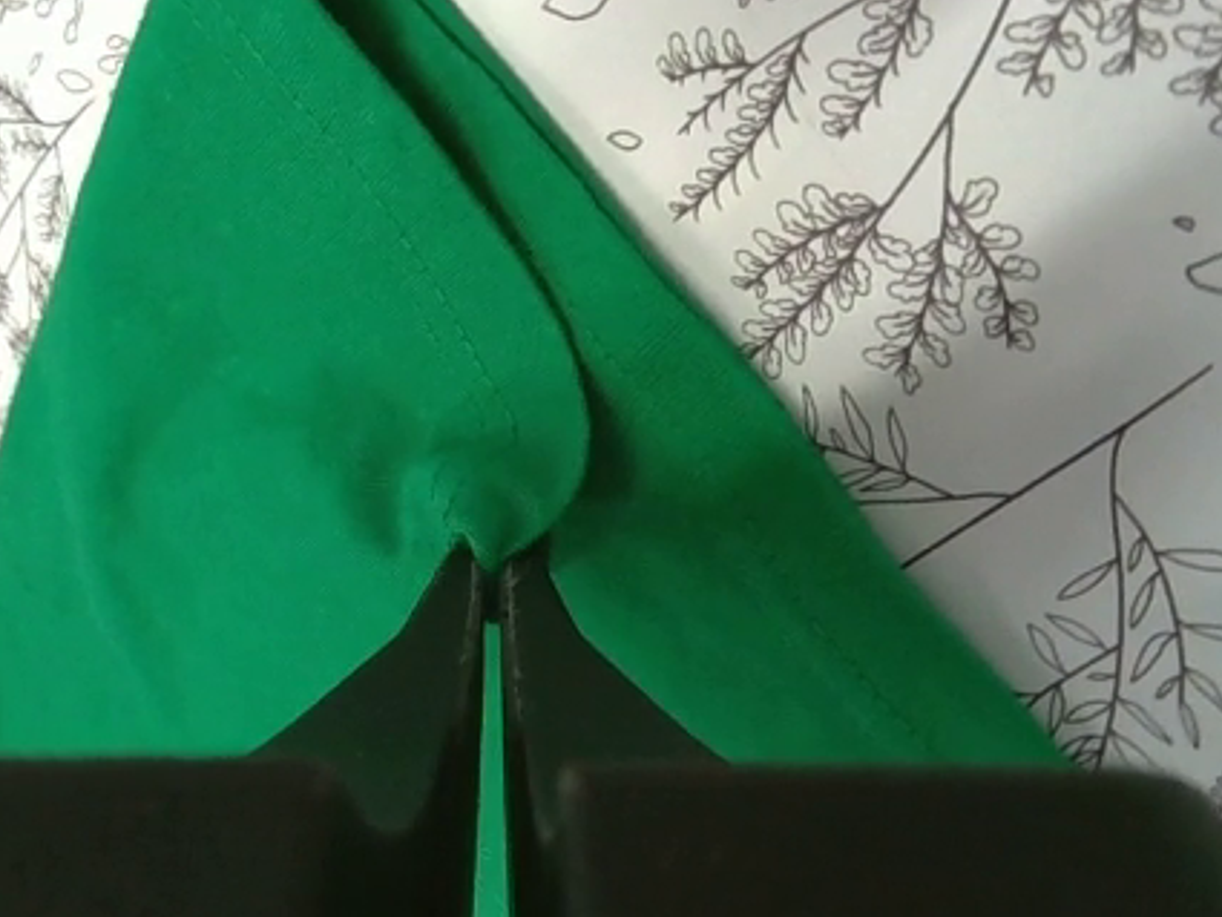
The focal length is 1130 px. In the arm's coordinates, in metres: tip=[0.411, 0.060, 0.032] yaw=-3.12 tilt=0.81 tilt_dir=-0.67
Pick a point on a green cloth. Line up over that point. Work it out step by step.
Green cloth: at (360, 332)
Going straight down, the gripper lands at: (553, 533)
Gap right in the picture ≈ -0.034 m
Gap up in the picture ≈ 0.024 m
Picture right, in the arm's axes = (cos(yaw), sin(yaw)) = (cos(-3.12), sin(-3.12)) = (-1.000, -0.022)
Picture up, in the arm's axes = (-sin(yaw), cos(yaw)) = (0.022, -1.000)
Move = gap right × picture right + gap up × picture up = -0.034 × (-1.000, -0.022) + 0.024 × (0.022, -1.000) = (0.035, -0.023) m
Target = tip + move = (0.411, 0.060) + (0.035, -0.023) = (0.446, 0.037) m
Length of the move = √(0.035² + (-0.023)²) = 0.042 m
Lined up before moving (within 0.02 m)? 0.042 ≥ 0.02, so no
